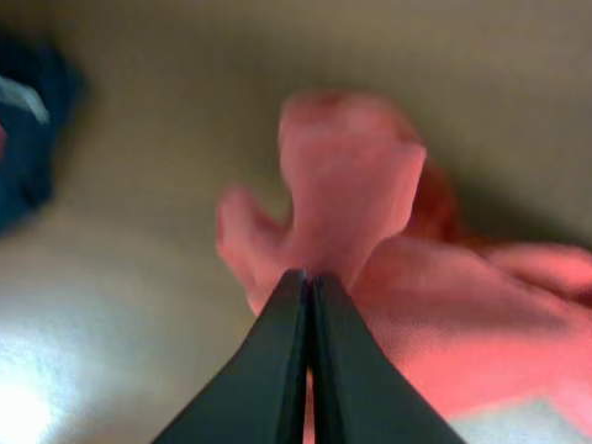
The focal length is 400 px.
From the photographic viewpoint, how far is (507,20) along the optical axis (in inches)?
18.79

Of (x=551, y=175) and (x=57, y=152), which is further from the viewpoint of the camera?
(x=57, y=152)

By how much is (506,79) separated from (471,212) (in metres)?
0.169

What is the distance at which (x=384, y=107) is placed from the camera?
47.9 cm

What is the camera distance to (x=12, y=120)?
0.499 metres

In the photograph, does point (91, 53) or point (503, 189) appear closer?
point (503, 189)

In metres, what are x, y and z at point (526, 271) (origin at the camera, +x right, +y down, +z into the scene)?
(0.232, 0.050, 0.395)

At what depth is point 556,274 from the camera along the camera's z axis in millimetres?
392

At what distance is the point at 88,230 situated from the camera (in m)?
0.509

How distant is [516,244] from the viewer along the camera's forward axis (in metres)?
0.425

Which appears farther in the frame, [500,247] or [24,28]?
[24,28]

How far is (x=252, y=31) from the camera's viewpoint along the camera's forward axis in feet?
1.741

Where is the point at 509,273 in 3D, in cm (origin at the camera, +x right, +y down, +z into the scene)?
(21.4, 5.1, 39.2)

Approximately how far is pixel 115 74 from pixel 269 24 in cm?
22.1

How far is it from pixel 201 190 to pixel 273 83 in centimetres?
16.4

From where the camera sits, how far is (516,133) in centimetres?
44.9

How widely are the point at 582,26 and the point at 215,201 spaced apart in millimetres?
488

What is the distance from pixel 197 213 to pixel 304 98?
0.639 feet

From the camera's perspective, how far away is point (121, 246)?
0.498 meters

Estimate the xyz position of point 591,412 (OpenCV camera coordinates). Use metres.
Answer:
(0.281, 0.182, 0.369)

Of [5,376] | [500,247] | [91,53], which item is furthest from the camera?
[91,53]

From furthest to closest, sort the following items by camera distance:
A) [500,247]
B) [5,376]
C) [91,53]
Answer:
[91,53], [5,376], [500,247]

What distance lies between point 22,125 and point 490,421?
63.0 cm
